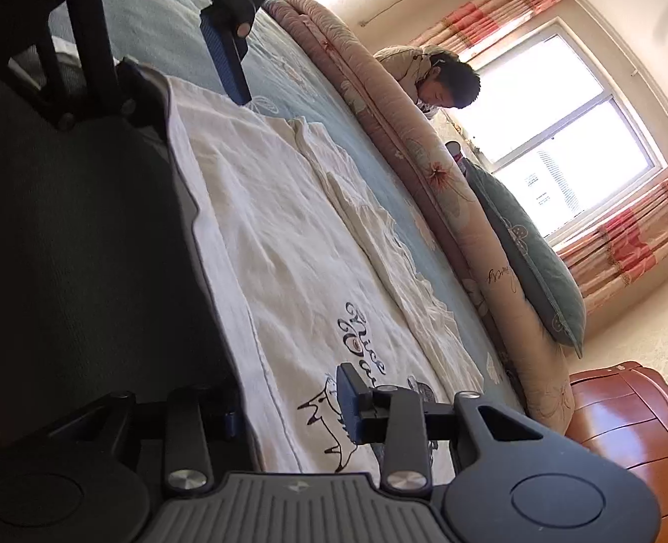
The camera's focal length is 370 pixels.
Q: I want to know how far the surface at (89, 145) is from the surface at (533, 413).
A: ~1.159 m
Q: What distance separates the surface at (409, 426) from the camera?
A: Somewhere near 0.078 m.
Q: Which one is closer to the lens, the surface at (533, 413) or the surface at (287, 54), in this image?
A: The surface at (287, 54) is nearer the lens.
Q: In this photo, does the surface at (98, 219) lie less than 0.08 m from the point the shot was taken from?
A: nope
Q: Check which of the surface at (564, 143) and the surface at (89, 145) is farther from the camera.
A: The surface at (564, 143) sits farther back.
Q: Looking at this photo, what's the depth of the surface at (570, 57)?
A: Around 2.178 m.
